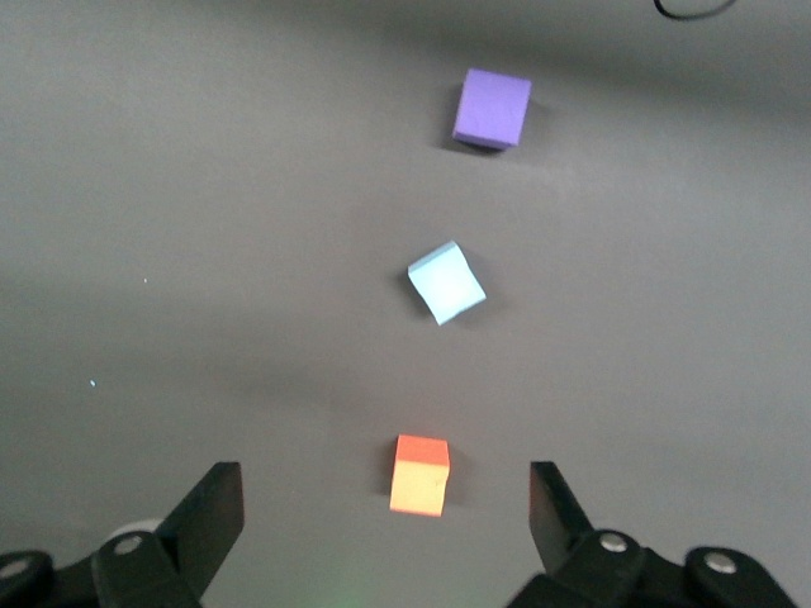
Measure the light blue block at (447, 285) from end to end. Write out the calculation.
Actual size ≈ 6.7 cm
Edges: (429, 254), (462, 310)
Apparent size = √((462 - 429)² + (310 - 254)²) = 65 px
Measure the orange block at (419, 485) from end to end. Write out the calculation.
Actual size ≈ 8.6 cm
Edges: (415, 514), (426, 438)
Apparent size = √((426 - 415)² + (514 - 438)²) = 77 px
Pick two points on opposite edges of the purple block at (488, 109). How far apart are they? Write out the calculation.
Actual size ≈ 6.2 cm
Edges: (460, 103), (523, 117)
Apparent size = √((523 - 460)² + (117 - 103)²) = 65 px
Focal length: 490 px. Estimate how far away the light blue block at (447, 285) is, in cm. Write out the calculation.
Depth = focal length × actual size / apparent size = 490 × 6.7 / 65 = 50.5 cm
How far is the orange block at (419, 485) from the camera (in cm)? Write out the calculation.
Depth = focal length × actual size / apparent size = 490 × 8.6 / 77 = 54.7 cm
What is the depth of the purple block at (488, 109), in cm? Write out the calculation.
Depth = focal length × actual size / apparent size = 490 × 6.2 / 65 = 46.7 cm
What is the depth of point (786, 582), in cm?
63.8
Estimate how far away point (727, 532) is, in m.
0.625
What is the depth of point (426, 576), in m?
0.647
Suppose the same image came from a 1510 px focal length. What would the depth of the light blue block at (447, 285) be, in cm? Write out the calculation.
Depth = focal length × actual size / apparent size = 1510 × 6.7 / 65 = 155.6 cm
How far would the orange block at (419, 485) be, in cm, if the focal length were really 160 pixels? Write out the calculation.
Depth = focal length × actual size / apparent size = 160 × 8.6 / 77 = 17.9 cm
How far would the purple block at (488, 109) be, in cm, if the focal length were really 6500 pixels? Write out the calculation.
Depth = focal length × actual size / apparent size = 6500 × 6.2 / 65 = 620.0 cm
